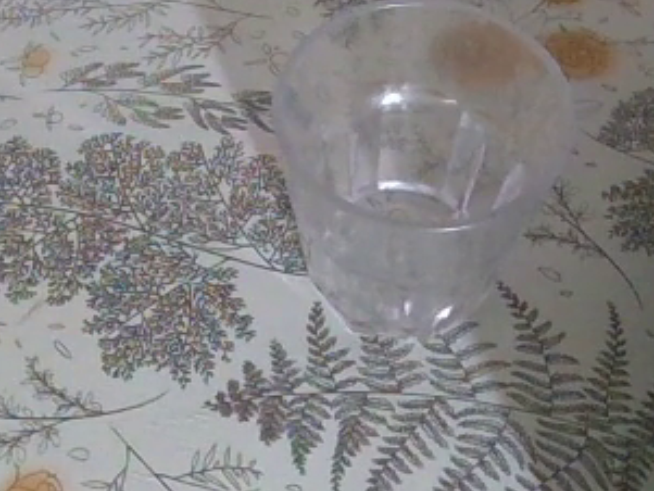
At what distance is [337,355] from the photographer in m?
0.29

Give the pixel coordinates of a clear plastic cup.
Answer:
(424, 155)

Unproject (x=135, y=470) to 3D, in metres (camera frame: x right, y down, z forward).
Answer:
(-0.062, 0.073, 0.273)

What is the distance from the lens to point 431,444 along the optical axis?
0.28m

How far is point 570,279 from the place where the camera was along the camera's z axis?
310mm

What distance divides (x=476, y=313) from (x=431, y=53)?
94 mm

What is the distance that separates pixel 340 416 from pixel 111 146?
0.476 feet

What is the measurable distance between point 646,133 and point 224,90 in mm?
173

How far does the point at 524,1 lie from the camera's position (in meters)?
0.38

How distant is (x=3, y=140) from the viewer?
0.34 metres

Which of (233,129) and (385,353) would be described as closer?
(385,353)

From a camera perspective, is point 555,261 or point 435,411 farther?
point 555,261

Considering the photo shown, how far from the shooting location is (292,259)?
0.31 metres

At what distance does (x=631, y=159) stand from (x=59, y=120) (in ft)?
0.76

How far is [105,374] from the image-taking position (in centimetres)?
29.0

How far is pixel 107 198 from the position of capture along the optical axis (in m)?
0.33

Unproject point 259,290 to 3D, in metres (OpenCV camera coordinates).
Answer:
(-0.025, 0.016, 0.307)

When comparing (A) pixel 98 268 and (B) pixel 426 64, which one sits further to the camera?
(A) pixel 98 268
